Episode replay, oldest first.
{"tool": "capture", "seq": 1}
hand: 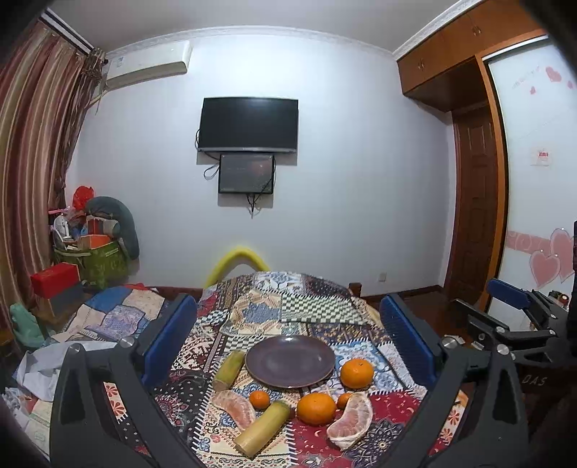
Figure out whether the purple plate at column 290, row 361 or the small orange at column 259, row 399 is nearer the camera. The small orange.
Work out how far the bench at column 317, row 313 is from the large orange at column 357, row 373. Roughly 0.36 metres.
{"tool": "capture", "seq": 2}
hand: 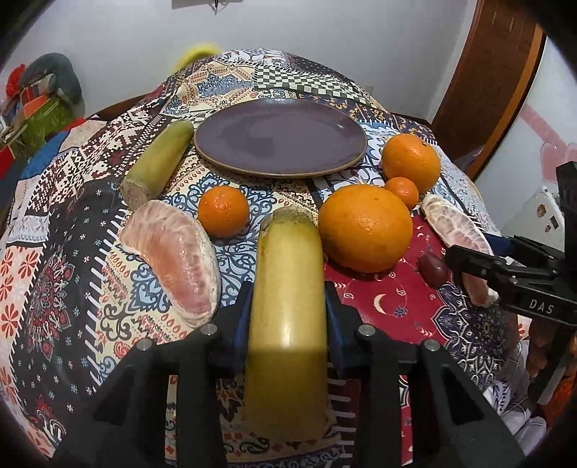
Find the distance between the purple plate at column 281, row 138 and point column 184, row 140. Roughly 0.11 metres.
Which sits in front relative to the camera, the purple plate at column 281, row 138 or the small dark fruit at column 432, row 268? The small dark fruit.
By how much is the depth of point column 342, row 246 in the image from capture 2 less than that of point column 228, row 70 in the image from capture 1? 1.27 metres.
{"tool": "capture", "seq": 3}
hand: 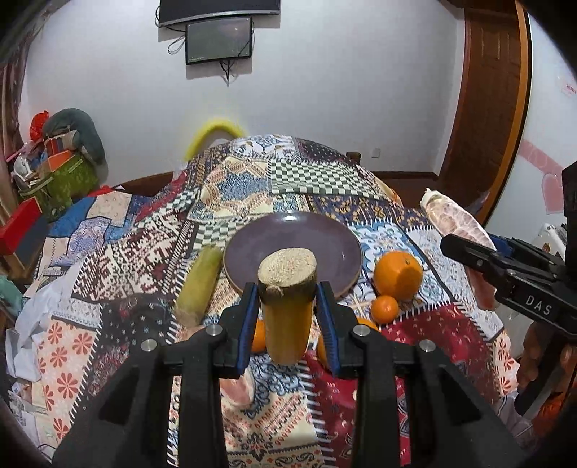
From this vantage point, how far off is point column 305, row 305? Roughly 0.11 metres.
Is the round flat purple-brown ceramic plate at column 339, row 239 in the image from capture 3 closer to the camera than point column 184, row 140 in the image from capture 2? No.
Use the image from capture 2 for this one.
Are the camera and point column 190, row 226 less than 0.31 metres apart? Yes.
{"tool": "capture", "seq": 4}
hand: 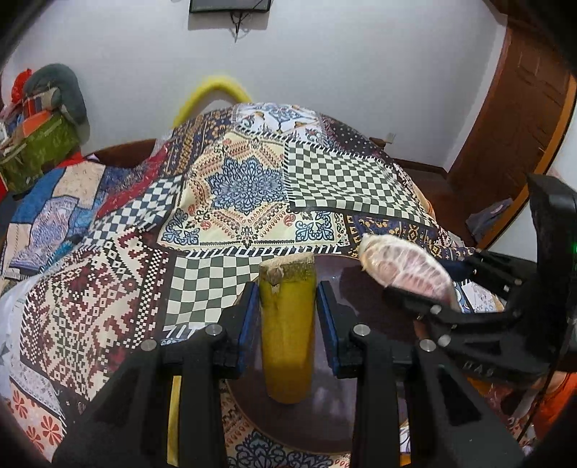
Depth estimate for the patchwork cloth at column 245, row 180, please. Roughly 0.34 metres.
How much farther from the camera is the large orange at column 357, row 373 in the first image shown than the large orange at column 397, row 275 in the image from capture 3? 0.10 metres.
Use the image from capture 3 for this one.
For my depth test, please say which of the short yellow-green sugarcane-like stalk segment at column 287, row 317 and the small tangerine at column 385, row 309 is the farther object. The small tangerine.
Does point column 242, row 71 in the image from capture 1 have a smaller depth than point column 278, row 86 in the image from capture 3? No.
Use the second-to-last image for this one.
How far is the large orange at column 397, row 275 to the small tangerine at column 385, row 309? Roughly 0.04 metres.
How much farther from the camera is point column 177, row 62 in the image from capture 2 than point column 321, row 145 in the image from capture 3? 0.21 metres.
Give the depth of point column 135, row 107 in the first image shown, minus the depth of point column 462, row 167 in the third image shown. -0.25 metres.
